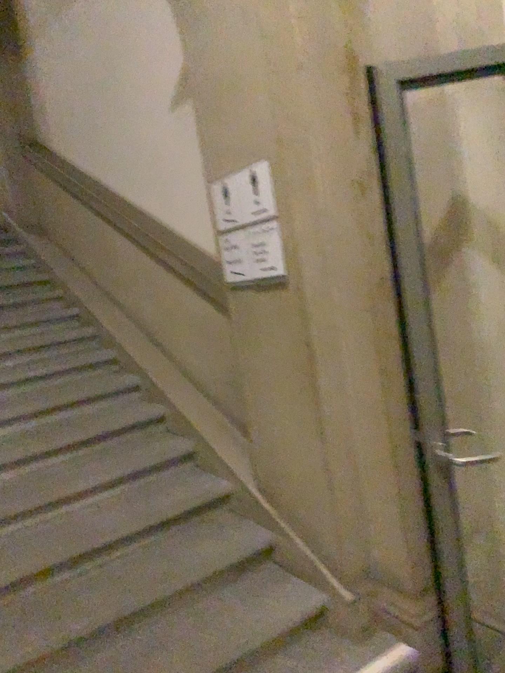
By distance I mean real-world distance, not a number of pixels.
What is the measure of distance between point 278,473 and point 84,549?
0.89m

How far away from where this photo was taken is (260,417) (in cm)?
237

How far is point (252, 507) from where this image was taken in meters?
2.56

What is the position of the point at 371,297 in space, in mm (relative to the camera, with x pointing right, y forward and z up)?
(419, 1958, 112)

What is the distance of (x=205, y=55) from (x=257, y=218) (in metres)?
0.68

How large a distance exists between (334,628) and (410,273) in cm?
146

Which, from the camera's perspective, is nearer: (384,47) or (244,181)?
(384,47)

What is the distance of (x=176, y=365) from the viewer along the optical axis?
3.32 m

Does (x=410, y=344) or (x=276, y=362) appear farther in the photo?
(x=276, y=362)

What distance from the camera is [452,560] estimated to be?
207 cm

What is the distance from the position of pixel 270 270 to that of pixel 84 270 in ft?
8.60

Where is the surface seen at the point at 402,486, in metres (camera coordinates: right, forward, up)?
(0.53, 1.95, -0.55)

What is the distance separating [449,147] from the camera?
5.98ft

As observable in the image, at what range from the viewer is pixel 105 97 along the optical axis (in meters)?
3.79

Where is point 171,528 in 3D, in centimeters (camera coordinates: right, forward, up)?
(-37, 254, -91)

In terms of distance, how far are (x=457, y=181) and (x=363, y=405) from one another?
2.77 ft

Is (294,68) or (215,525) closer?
(294,68)

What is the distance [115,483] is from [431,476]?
60.2 inches

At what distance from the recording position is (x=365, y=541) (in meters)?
2.20

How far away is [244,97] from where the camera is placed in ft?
6.66

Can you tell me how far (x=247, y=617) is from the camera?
6.98 ft

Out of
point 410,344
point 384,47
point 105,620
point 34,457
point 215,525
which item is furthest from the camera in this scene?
point 34,457

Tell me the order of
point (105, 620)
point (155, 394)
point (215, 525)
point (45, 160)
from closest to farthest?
point (105, 620) < point (215, 525) < point (155, 394) < point (45, 160)
